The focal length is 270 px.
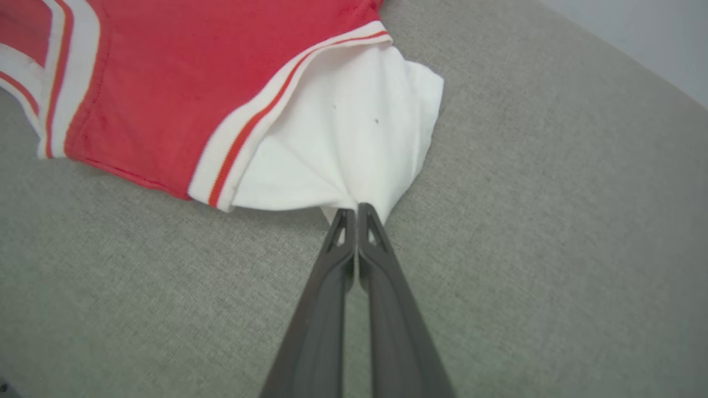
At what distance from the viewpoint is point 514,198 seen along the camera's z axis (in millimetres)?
163

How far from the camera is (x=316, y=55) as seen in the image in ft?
0.53

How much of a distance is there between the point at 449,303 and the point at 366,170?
0.08 metres

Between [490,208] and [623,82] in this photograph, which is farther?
[623,82]

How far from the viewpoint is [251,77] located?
0.17 metres

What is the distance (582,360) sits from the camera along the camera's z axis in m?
0.14

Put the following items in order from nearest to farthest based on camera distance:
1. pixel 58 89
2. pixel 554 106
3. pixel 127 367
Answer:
pixel 127 367 < pixel 58 89 < pixel 554 106

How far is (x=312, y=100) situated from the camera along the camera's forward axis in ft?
0.50

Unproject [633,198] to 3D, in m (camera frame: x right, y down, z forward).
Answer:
(0.195, 0.002, 0.180)

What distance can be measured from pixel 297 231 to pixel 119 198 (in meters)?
0.10

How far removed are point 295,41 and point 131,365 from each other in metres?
0.20

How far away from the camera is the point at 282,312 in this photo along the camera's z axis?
12.9 cm

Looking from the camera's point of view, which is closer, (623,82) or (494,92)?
(494,92)

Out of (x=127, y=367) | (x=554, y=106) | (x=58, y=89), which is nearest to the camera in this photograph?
(x=127, y=367)

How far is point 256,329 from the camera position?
12.6cm

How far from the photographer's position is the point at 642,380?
0.452 ft

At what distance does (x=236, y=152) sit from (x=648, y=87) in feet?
1.19

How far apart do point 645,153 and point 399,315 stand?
0.27m

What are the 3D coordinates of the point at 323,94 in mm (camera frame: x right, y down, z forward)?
(-17, -59, 156)

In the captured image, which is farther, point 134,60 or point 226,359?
point 134,60

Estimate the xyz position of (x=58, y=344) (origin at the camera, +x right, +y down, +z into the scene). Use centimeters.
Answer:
(-13.9, 7.0, 11.8)

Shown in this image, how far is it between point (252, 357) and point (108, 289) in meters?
0.08

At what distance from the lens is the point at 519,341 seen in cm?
13.7
